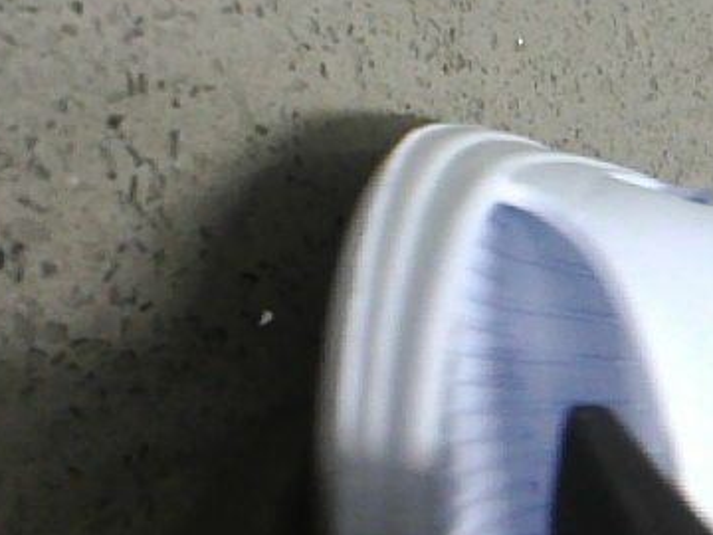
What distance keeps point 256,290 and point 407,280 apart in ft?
0.096

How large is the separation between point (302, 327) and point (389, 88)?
48 mm

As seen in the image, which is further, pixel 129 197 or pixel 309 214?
pixel 309 214

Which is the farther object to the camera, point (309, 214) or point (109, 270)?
point (309, 214)

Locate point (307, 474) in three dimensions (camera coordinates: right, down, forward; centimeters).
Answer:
(-0.5, 2.0, 9.8)

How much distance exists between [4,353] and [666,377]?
0.086m

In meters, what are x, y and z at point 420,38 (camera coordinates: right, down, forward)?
(0.012, -0.042, 0.179)

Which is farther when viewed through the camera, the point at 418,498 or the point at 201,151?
the point at 201,151

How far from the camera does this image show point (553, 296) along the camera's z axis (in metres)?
0.141

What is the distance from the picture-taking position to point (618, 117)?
236 mm

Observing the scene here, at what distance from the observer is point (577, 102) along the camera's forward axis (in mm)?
220

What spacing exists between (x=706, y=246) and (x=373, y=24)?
2.68 inches

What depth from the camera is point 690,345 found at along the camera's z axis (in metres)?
0.142

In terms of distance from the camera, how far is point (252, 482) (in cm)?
9.4

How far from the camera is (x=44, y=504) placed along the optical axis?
11.8 centimetres

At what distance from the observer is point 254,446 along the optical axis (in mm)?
102

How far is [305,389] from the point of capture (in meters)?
0.149

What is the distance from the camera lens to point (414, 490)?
0.369 feet

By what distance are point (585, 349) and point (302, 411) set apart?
50 mm

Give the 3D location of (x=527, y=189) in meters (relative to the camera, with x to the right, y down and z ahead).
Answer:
(0.026, -0.012, 0.144)

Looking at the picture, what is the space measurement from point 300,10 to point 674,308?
7.5 centimetres
